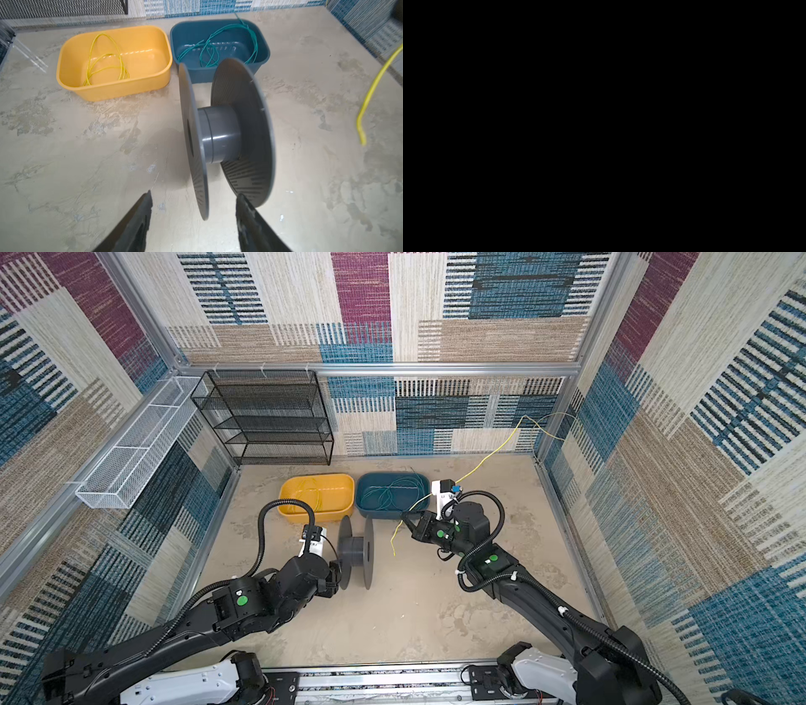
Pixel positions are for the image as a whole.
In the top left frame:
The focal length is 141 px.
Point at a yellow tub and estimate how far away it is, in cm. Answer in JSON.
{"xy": [114, 85], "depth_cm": 29.8}
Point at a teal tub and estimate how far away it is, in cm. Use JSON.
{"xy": [264, 55], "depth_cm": 36.0}
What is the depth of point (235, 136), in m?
0.16
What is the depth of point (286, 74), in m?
0.41
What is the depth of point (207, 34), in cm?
41.5
